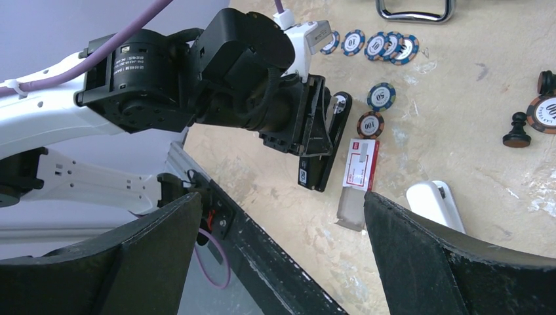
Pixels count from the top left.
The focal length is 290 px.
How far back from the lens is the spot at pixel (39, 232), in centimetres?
It's about 69.8 cm away.
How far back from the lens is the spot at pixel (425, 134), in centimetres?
It's about 33.8 cm away.
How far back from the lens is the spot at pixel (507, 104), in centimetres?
It's about 28.4 cm away.
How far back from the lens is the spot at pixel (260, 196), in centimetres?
It's about 53.8 cm away.
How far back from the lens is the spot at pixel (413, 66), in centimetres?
It's about 35.9 cm away.
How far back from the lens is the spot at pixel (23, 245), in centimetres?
It's about 69.6 cm away.
